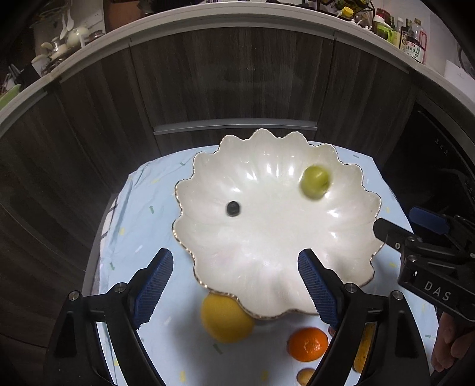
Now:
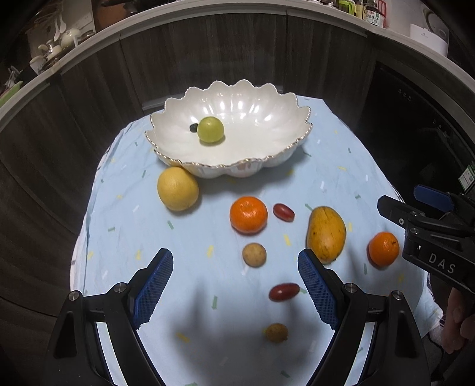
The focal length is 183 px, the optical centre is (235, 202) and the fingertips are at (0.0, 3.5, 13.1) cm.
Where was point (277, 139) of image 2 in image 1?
[336, 228]
